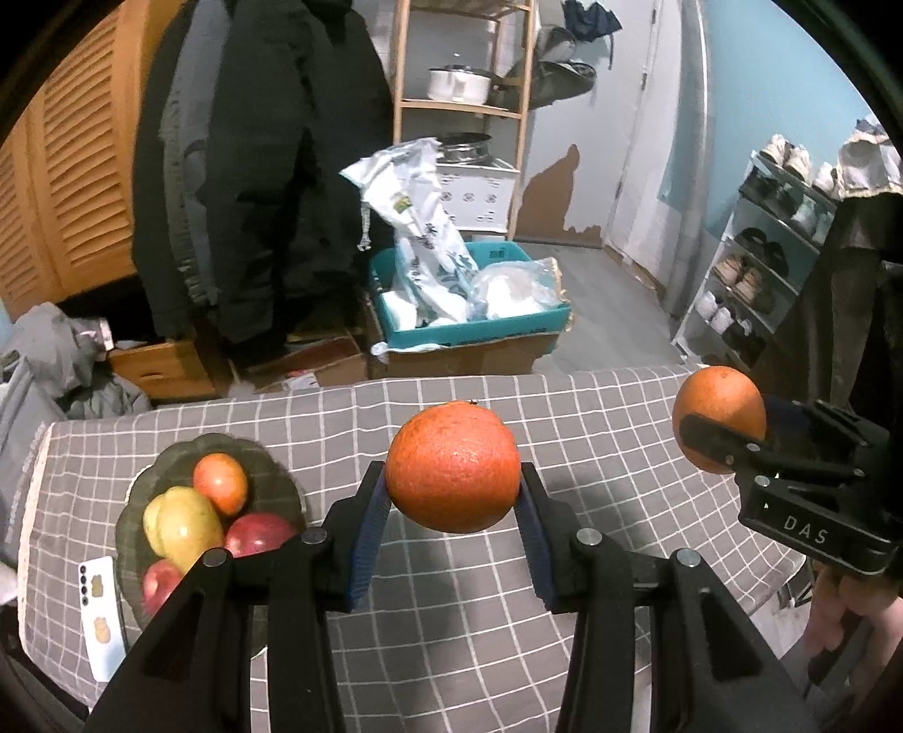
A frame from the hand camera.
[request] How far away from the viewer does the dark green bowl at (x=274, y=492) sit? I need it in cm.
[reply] Around 32.0 centimeters.
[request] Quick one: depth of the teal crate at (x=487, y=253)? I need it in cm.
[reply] Around 78.0 centimeters.
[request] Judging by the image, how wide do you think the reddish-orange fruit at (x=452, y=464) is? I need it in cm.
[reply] Around 4.1 centimeters.
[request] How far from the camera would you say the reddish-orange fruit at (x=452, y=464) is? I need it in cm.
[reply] Around 9.7 centimeters.
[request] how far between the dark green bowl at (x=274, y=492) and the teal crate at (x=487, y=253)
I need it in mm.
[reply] Around 681 millimeters.
